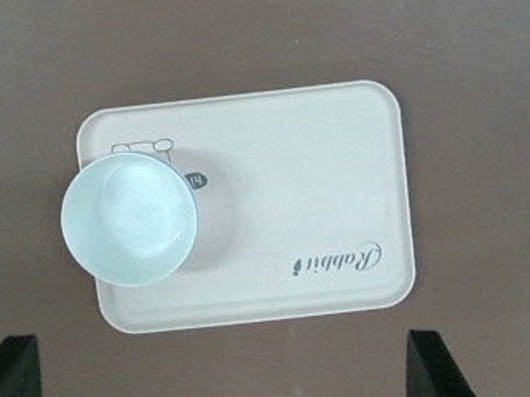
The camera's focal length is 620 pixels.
To grasp the light blue cup at x=126, y=206, the gripper must open about 11.9 centimetres.
From the look of it, the light blue cup at x=126, y=206 is 57.9 centimetres from the camera.
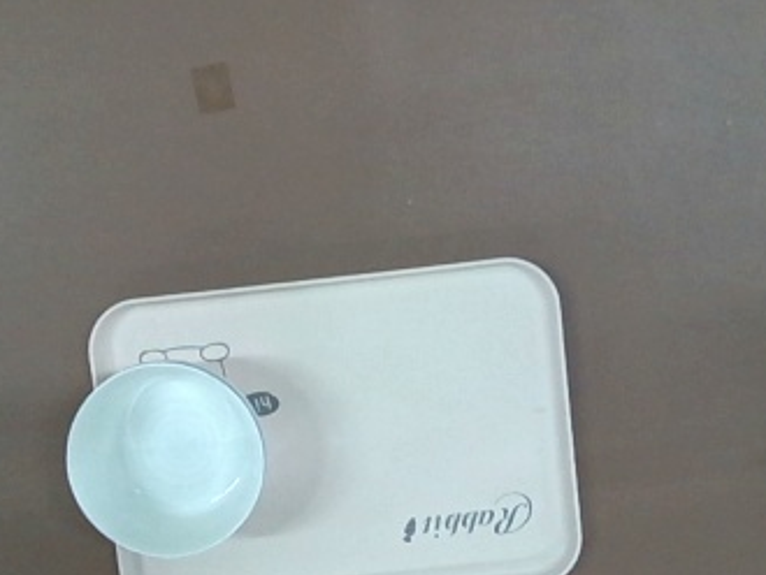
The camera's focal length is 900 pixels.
To grasp the mint cup at x=165, y=460, the gripper must open about 11.8 centimetres.
From the look of it, the mint cup at x=165, y=460 is 58.0 centimetres from the camera.
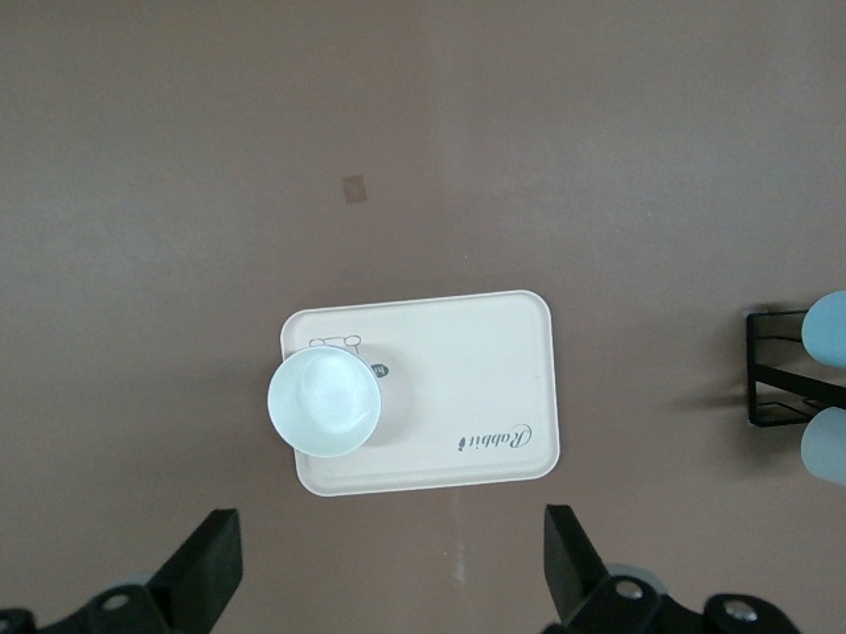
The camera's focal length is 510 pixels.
From the look of it, the mint cup at x=324, y=399 is 57.8 centimetres from the camera.
